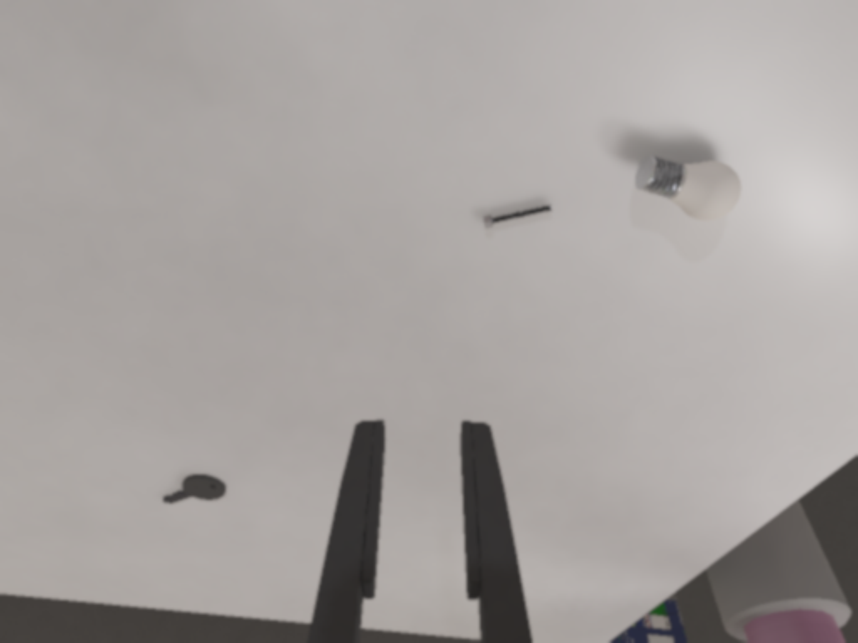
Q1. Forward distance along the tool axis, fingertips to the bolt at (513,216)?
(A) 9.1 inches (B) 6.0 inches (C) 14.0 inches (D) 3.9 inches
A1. (D) 3.9 inches

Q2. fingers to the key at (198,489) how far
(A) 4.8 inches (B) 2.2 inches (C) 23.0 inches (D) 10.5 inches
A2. (D) 10.5 inches

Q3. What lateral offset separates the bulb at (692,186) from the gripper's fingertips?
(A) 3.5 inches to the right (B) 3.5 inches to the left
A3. (A) 3.5 inches to the right

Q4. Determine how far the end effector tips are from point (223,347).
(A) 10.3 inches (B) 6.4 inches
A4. (B) 6.4 inches

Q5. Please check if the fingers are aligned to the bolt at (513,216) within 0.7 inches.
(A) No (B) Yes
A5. (A) No

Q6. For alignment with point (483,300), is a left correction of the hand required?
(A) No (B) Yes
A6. (A) No

